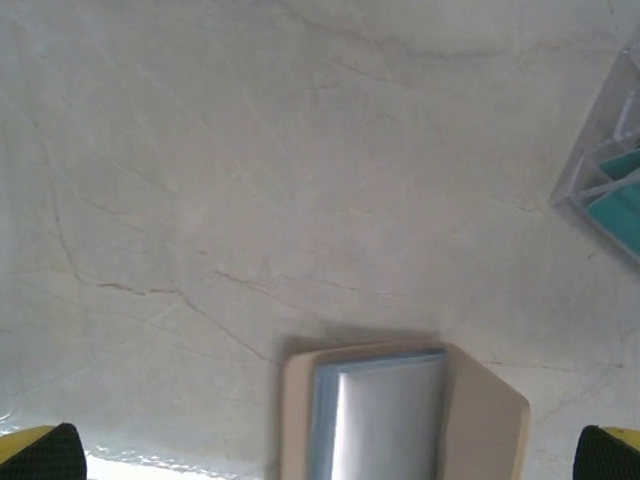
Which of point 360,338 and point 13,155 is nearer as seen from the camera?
point 13,155

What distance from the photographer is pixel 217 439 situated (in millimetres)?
203

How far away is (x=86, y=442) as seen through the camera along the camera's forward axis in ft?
0.60

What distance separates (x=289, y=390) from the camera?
213 mm

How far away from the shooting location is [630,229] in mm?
264

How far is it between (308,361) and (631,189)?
0.586ft

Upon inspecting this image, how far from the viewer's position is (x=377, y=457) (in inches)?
8.66

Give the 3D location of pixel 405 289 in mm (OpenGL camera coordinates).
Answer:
(40, -23, -231)

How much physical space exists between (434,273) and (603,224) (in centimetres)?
10.2

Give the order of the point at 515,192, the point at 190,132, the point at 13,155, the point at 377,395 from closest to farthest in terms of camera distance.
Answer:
the point at 13,155
the point at 190,132
the point at 377,395
the point at 515,192

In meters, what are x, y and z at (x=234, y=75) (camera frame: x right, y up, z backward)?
(-0.032, 0.062, -0.193)

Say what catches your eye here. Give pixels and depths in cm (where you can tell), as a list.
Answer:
- silver-grey credit card (383, 456): 22.1 cm
- clear acrylic rack (601, 174)

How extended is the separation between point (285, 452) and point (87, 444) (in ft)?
0.26

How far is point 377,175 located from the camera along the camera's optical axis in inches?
8.67

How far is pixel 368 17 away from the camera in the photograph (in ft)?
0.69

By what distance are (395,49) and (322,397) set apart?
0.15 m

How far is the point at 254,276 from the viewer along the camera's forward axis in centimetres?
20.3

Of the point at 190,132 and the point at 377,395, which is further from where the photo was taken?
the point at 377,395
